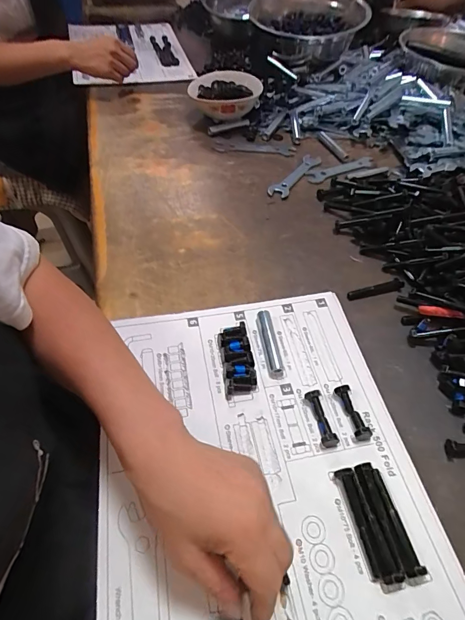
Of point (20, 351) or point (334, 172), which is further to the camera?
point (334, 172)

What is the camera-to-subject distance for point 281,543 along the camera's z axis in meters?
0.247

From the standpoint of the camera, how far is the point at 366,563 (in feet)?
0.964

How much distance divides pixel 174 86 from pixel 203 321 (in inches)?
27.37

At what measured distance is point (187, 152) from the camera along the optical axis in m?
0.672

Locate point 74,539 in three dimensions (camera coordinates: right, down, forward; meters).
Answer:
(-0.136, 0.199, 0.317)

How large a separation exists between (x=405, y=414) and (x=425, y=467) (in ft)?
0.180

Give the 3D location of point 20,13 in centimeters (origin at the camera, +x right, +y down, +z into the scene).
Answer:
(-42.3, -59.1, 73.1)

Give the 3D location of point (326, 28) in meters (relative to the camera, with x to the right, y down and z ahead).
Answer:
(0.219, -0.656, 0.853)

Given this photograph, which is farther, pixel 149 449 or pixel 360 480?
pixel 360 480

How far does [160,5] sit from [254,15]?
67.0 centimetres

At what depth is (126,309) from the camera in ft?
1.556

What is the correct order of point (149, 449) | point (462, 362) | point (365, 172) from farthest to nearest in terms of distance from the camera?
point (365, 172)
point (462, 362)
point (149, 449)

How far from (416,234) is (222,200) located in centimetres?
30.1

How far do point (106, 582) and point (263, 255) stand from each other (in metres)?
0.409

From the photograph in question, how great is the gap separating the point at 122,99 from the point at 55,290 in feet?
2.112

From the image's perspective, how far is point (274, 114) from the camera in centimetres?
76.4

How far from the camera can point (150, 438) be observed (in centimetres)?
26.0

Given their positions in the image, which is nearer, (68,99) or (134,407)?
(134,407)

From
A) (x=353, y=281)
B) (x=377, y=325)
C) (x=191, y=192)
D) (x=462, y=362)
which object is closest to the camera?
(x=462, y=362)

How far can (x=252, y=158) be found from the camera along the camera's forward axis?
0.681 meters

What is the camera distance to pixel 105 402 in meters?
0.272

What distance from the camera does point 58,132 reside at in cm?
88.9
